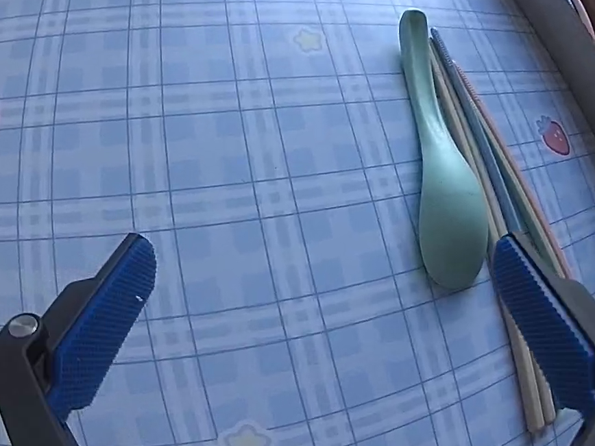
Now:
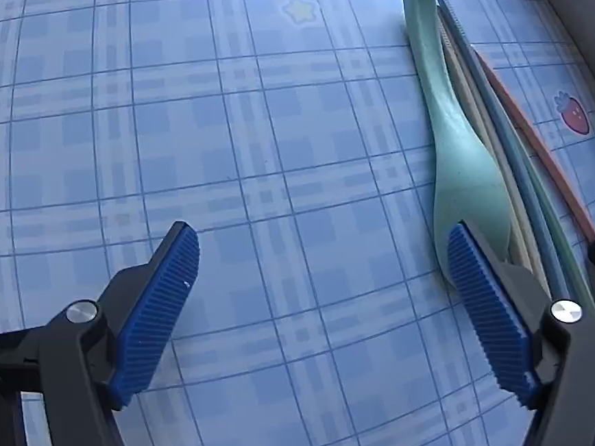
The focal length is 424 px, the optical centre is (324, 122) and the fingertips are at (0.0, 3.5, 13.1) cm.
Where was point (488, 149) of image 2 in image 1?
[470, 164]
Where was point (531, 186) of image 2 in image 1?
[509, 197]
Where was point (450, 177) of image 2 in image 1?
[434, 186]
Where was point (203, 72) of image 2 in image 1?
[224, 91]
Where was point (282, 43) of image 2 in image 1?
[292, 68]
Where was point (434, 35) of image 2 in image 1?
[425, 65]
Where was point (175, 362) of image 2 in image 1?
[191, 335]
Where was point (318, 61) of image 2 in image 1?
[322, 84]
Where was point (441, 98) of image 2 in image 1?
[430, 119]
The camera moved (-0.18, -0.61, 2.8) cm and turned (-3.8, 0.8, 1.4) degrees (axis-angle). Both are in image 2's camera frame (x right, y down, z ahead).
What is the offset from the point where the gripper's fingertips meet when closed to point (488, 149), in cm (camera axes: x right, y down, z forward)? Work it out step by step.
Same point in image 1: (470, 164)
Lens distortion: small
With the camera's turn undone = (470, 164) rotated by (3.8, -0.8, -1.4) degrees = (463, 132)
Parallax in x = 463 − 488 = -25 px
Pixels from centre = 463 − 324 = 139 px
Depth = (focal length × move right − pixels from centre × move ahead) / parallax = (424 × (-0.18) − 139 × 2.8) / (-25) = (-76.32 − 389.2) / (-25) = -465.52 / (-25) = 18.6 cm
Right of the camera ≈ 7.6 cm
Down from the camera ≈ 1.3 cm
From the fingertips = (right, down, depth) − fingertips = (7.6, 1.3, 18.6) − (0.0, 3.5, 13.1) = (7.6, -2.2, 5.5) cm
If I closed now, would that point be between the fingertips? no
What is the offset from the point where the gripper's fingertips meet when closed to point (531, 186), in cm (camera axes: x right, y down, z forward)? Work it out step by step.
Same point in image 1: (509, 197)
Lens distortion: too large to triangulate
Depth ≈ 17.9 cm
Right of the camera ≈ 9.6 cm
Down from the camera ≈ 3.0 cm
From the fingertips = (right, down, depth) − fingertips = (9.6, 3.0, 17.9) − (0.0, 3.5, 13.1) = (9.6, -0.5, 4.8) cm
If I closed now, would that point be between the fingertips? no
